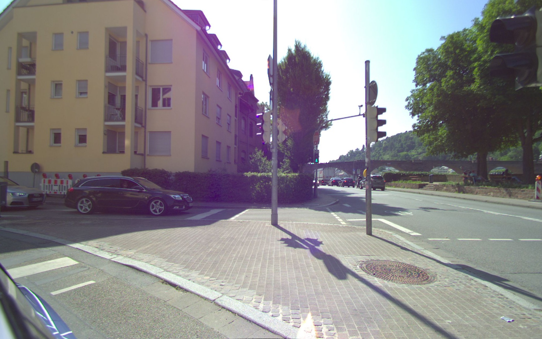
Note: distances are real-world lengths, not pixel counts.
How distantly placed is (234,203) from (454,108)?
87.5 ft

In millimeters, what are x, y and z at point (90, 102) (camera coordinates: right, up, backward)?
(-10272, 3741, -16381)

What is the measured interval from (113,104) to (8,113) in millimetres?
6326

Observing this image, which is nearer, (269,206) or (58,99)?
(269,206)

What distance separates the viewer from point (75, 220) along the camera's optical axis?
28.1ft

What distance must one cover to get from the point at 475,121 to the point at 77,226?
34.5 metres

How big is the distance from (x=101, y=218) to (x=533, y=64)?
1004 cm

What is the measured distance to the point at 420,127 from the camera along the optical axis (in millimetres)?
28831

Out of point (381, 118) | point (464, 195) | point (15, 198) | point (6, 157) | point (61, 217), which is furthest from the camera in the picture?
point (464, 195)

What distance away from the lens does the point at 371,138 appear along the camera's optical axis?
21.8 feet

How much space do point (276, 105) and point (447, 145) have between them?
98.5 feet

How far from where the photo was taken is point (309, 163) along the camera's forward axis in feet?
64.9

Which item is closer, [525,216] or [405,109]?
[525,216]

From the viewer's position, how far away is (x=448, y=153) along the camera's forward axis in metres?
33.2

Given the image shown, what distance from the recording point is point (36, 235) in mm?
6621

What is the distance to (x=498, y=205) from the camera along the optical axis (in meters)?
14.9

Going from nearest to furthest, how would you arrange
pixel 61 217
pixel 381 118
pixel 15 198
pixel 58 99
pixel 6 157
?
pixel 381 118 < pixel 61 217 < pixel 15 198 < pixel 58 99 < pixel 6 157

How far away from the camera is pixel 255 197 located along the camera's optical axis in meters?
15.2

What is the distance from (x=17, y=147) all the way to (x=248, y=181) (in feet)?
47.3

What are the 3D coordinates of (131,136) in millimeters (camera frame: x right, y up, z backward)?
(-7738, 1803, -16068)

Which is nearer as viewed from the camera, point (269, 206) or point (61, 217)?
point (61, 217)

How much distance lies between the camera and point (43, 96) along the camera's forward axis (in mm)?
16697

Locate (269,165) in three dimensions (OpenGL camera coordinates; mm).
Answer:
(183, 226, -22117)
